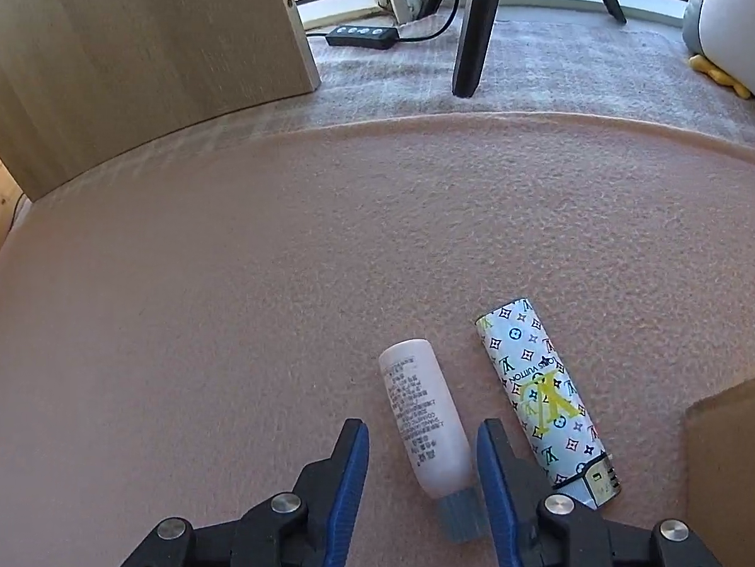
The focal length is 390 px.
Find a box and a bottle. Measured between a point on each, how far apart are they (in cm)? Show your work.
Box: at (739, 434), depth ≈ 8.1 cm
Bottle: at (424, 409), depth ≈ 12.8 cm
Offset in the image plane ≈ 9.0 cm
Depth offset = 12.8 − 8.1 = 4.7 cm
Distance = √(offset in the image plane² + depth offset²) = √(9.0² + 4.7²) = 10.2 cm
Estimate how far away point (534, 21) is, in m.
0.238
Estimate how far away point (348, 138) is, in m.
0.209
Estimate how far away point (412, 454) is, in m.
0.127
